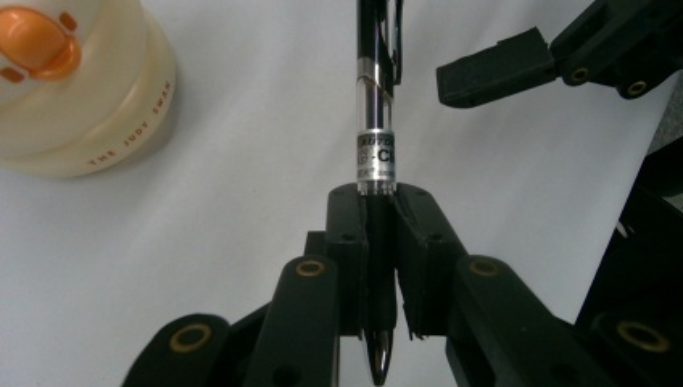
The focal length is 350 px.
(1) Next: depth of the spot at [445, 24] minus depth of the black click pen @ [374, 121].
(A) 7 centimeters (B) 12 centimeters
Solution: B
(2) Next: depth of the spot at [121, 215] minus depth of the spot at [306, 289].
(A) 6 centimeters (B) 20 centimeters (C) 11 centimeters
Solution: C
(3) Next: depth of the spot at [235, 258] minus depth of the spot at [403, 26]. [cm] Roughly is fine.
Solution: -4 centimeters
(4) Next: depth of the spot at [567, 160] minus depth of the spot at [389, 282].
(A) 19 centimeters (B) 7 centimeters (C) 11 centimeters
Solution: C
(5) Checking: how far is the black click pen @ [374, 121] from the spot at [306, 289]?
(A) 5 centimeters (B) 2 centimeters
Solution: A
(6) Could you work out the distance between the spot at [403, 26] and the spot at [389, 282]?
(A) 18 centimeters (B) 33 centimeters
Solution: A
